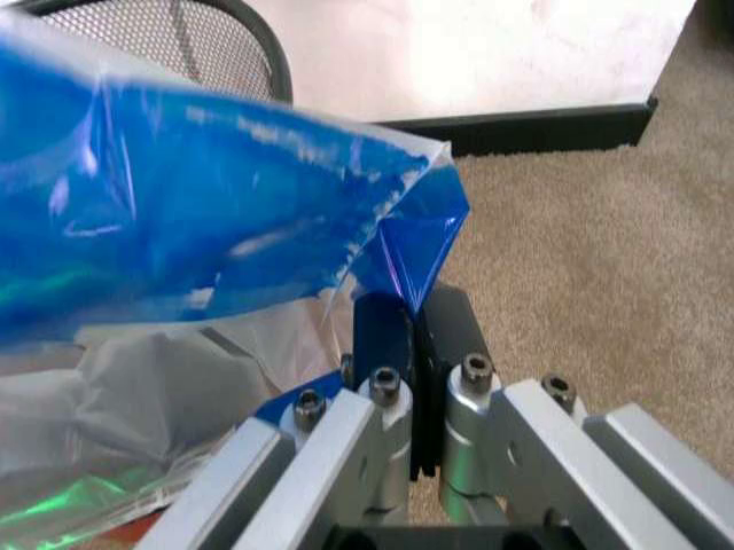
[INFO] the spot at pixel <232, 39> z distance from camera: 23.1 centimetres.
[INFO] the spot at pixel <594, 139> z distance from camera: 52.1 centimetres.
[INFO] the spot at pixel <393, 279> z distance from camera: 11.6 centimetres.
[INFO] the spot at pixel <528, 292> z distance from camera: 42.9 centimetres.
